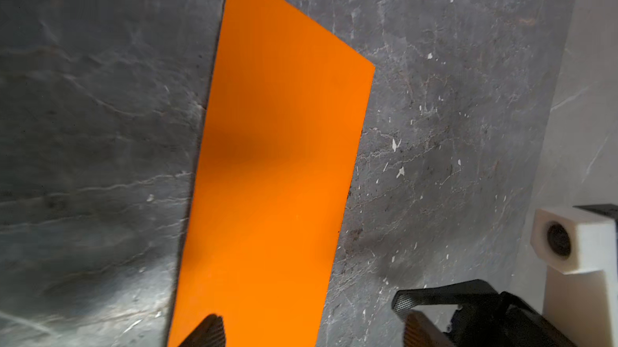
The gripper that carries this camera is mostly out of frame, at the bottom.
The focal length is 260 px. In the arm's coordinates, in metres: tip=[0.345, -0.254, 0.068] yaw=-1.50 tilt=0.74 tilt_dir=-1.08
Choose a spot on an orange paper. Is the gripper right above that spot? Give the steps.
Orange paper: pixel (290, 90)
Spot straight below the gripper: (242, 270)
Error right in the image ≈ 0.028 m
Error up in the image ≈ 0.084 m
Image right, in the arm's axes = (cos(yaw), sin(yaw)) = (cos(-1.50), sin(-1.50)) = (0.071, -0.997)
Image up, in the arm's axes = (-sin(yaw), cos(yaw)) = (0.997, 0.071)
Move = error right * image right + error up * image up = 0.028 * (0.071, -0.997) + 0.084 * (0.997, 0.071) = (0.086, -0.022) m
Goal = tip + move = (0.345, -0.254) + (0.086, -0.022) = (0.431, -0.276) m
Distance to move = sqrt(0.086^2 + (-0.022)^2) = 0.089 m
Lined up (within 0.02 m)? 0.089 >= 0.02, so no
